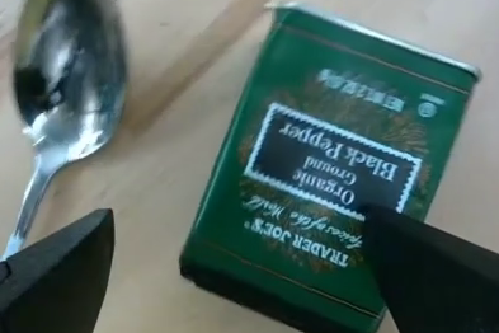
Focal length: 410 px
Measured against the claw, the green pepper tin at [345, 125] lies right.
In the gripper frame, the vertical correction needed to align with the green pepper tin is 2.6 cm up.
